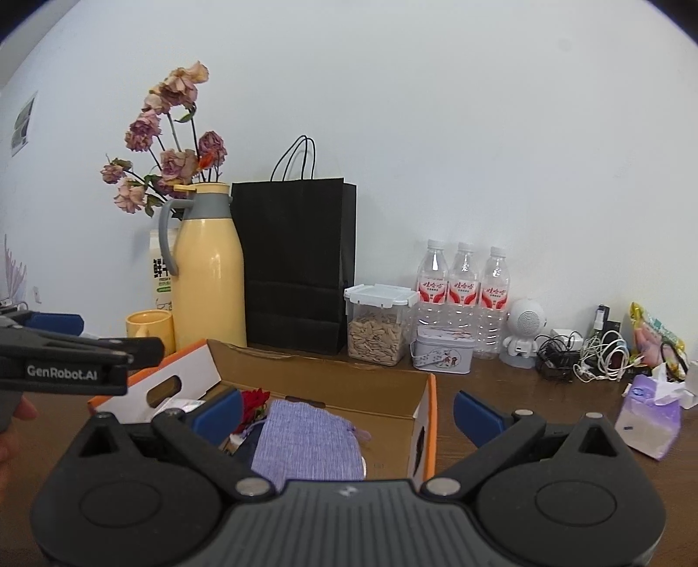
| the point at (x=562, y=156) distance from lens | 52 centimeters |
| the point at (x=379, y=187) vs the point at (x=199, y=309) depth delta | 13 centimeters |
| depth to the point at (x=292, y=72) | 60 centimeters |
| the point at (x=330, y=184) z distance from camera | 54 centimeters |
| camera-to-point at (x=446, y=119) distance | 56 centimeters |
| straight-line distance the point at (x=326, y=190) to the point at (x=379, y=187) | 14 centimeters |
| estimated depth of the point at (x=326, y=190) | 55 centimeters |
